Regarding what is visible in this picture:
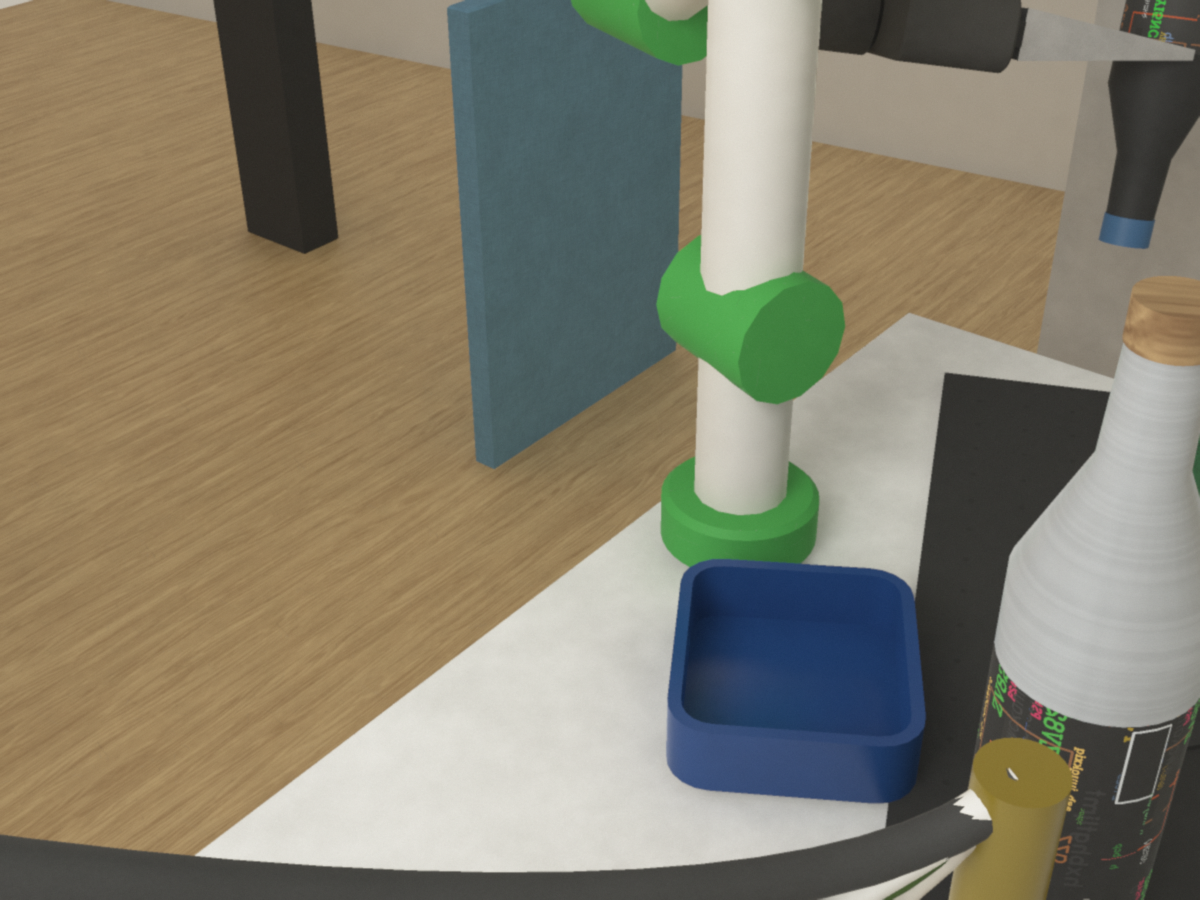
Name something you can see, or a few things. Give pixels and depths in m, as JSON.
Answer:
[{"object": "tray", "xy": [795, 679], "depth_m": 0.766}]

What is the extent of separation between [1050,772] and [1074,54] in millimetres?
537

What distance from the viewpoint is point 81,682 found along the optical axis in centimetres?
214.6

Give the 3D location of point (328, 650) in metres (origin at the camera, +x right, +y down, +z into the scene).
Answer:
(-0.402, 0.297, 2.200)

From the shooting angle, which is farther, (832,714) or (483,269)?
(483,269)

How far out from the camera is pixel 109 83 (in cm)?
429.3

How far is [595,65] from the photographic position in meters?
2.433

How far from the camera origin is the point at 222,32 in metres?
3.163

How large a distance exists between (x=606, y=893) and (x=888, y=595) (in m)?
0.443

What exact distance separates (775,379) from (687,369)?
6.934 ft

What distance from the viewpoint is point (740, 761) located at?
0.693 meters

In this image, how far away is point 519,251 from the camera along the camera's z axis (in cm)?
244.1

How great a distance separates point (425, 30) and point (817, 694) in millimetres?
3894

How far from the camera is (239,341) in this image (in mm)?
2995

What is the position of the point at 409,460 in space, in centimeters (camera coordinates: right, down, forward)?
(-33.6, 1.9, 262.6)

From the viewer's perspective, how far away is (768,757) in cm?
68.9

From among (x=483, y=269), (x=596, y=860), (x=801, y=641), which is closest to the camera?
(x=596, y=860)

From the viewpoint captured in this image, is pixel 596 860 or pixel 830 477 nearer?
pixel 596 860
